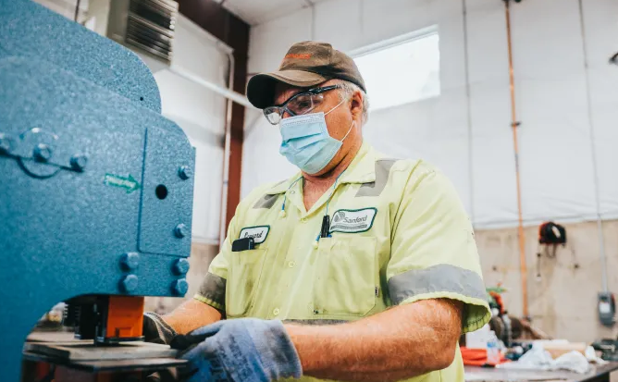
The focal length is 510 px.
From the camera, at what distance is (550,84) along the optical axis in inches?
175

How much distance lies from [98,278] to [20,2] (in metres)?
0.39

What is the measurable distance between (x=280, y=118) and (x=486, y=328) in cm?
202

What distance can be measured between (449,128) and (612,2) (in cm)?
166

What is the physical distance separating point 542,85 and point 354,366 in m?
4.27

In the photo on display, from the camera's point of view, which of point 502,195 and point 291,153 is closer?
point 291,153

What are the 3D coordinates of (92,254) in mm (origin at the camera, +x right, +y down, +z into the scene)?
(-293, 86, 697)

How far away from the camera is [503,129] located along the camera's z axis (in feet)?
15.1

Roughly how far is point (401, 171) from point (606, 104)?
373cm

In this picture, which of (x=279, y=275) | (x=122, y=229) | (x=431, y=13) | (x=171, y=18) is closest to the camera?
(x=122, y=229)

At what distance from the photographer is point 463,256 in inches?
41.0

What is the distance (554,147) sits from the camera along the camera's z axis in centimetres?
433

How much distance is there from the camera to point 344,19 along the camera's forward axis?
5819 mm

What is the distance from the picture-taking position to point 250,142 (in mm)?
6331

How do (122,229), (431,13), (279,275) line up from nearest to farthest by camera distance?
(122,229) → (279,275) → (431,13)

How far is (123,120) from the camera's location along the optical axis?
758 millimetres

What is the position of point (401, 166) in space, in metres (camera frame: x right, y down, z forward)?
(0.23, -0.06, 1.25)

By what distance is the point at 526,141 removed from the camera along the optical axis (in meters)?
4.46

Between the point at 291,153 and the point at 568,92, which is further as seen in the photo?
the point at 568,92

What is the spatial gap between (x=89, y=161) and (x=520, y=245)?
4275mm

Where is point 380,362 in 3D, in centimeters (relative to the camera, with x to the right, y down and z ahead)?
(12, 30, 89)

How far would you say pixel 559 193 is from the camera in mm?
4275
